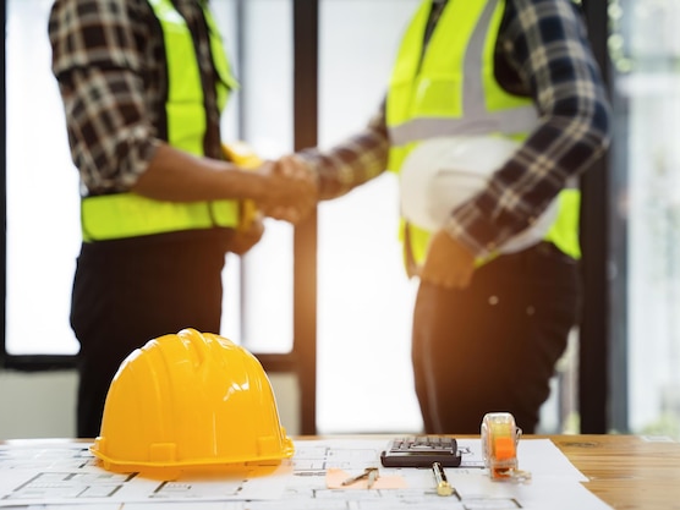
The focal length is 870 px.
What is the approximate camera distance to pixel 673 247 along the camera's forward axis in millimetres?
3289

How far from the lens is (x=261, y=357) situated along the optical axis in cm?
272

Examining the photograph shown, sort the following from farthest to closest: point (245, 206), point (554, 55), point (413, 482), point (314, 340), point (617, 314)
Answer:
point (617, 314)
point (314, 340)
point (245, 206)
point (554, 55)
point (413, 482)

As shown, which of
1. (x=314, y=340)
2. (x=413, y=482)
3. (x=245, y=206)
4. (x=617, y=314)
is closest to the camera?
(x=413, y=482)

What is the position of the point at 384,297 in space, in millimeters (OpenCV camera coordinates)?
(145, 139, 2803)

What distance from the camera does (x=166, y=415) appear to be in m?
1.11

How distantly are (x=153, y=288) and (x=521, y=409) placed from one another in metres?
0.83

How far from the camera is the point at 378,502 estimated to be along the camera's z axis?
0.95 metres

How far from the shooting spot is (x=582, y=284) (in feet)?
9.01

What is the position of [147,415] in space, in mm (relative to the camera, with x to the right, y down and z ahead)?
(-248, 206, 1118)

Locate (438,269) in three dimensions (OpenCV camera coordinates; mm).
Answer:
(209, 31, 1838)

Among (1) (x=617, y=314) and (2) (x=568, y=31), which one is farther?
(1) (x=617, y=314)

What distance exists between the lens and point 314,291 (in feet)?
8.84

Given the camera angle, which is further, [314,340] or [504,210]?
[314,340]

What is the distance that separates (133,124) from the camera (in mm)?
1833

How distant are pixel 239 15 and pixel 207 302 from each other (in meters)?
1.20

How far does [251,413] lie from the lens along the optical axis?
113cm

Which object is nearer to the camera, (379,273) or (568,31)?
(568,31)

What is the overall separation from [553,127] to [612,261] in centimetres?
137

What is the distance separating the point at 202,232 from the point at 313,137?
77 centimetres

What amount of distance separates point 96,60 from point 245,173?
0.44m

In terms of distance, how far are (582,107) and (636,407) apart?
189cm

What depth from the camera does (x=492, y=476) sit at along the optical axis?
1.05m
